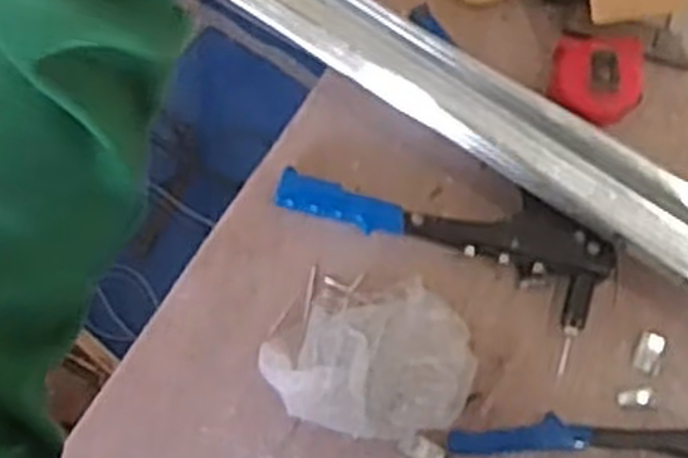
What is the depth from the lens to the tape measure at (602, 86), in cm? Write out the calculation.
Edge pixels: (547, 83), (644, 83)
Physical size across the view ≈ 7.5 cm
Apparent size = 644 - 547 = 97 px
Focal length ≈ 1000 px
Distance from the camera = focal length * physical size / apparent size = 1000 * 7.5 / 97 = 77.3 cm
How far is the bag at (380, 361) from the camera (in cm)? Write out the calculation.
Edge pixels: (258, 361), (476, 361)
Physical size across the view ≈ 15.6 cm
Apparent size = 476 - 258 = 218 px
Distance from the camera = focal length * physical size / apparent size = 1000 * 15.6 / 218 = 71.6 cm
